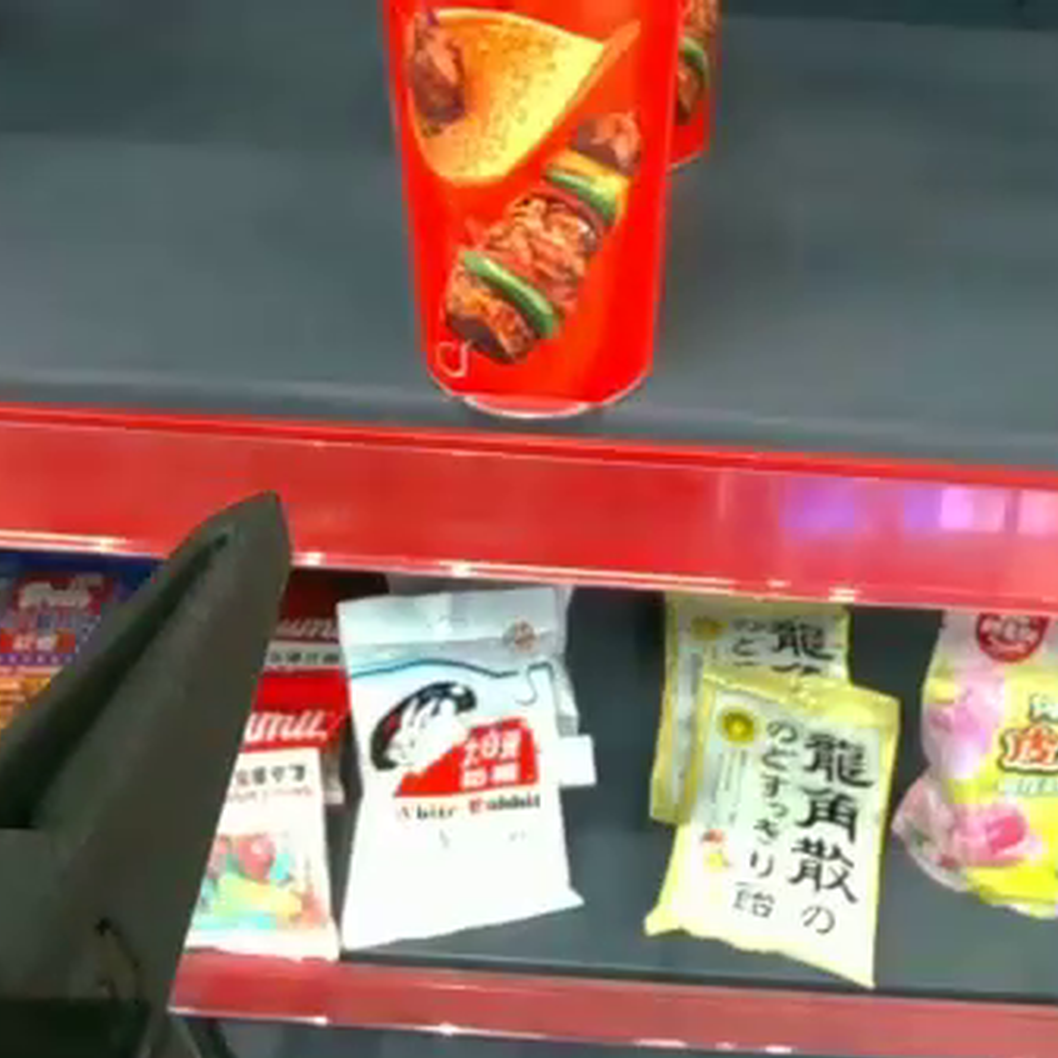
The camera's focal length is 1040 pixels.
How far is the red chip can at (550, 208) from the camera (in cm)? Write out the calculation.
Actual span ≈ 6.0 cm
Edge pixels: (406, 208), (663, 208)
Span in pixels = 663 - 406 = 257 px
Distance from the camera = focal length * actual span / span in pixels = 1040 * 6.0 / 257 = 24.3 cm
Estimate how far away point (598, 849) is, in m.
0.642
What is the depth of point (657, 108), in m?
0.220
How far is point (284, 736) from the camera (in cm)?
63.5
